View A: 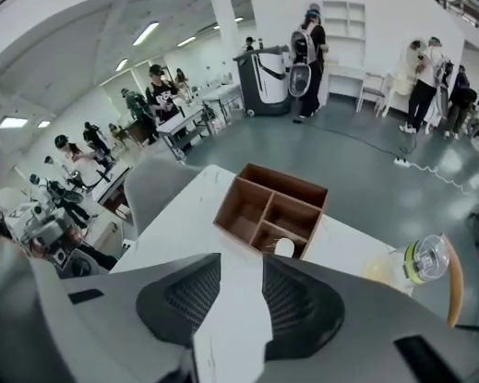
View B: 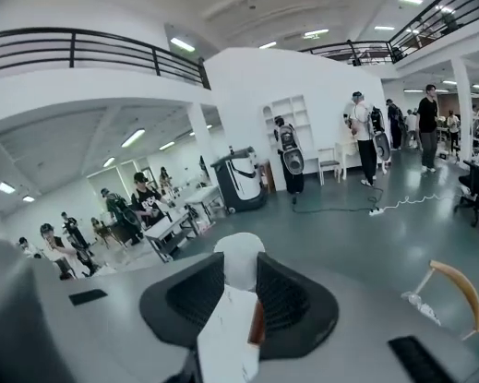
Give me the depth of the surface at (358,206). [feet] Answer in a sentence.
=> The photo places the surface at (358,206) at a depth of 5.4 ft.
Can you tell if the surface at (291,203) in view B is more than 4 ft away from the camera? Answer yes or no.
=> Yes
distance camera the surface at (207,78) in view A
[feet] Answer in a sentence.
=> The distance between the camera and the surface at (207,78) in view A comes out to 18.6 ft.
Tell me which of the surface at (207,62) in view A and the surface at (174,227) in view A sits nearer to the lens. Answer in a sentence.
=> Between the surface at (207,62) in view A and the surface at (174,227) in view A, the one more in the foreground is the surface at (174,227) in view A.
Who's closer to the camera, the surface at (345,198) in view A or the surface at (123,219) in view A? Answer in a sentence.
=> Of the surface at (345,198) in view A and the surface at (123,219) in view A, the camera is closer to the surface at (345,198) in view A.
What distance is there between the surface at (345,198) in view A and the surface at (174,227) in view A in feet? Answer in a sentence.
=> Between the surface at (345,198) in view A and the surface at (174,227) in view A, the distance is 4.4 ft.
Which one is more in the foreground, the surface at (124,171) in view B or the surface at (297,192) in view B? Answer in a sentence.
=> Depth-wise, of the surface at (124,171) in view B and the surface at (297,192) in view B, the nearer is the surface at (297,192) in view B.
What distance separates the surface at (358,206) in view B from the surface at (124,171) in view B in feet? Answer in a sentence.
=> The segment joining the surface at (358,206) in view B and the surface at (124,171) in view B has a length of 26.1 ft.
